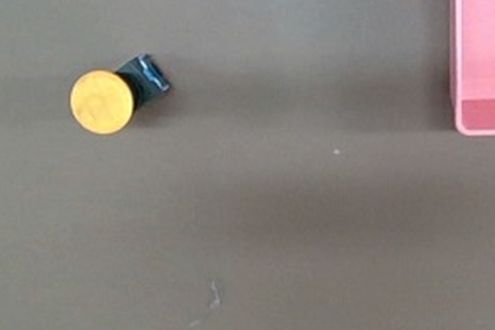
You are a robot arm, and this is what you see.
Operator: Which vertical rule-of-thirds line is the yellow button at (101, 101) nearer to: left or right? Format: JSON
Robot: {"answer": "left"}
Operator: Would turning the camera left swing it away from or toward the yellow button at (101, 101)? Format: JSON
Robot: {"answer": "toward"}
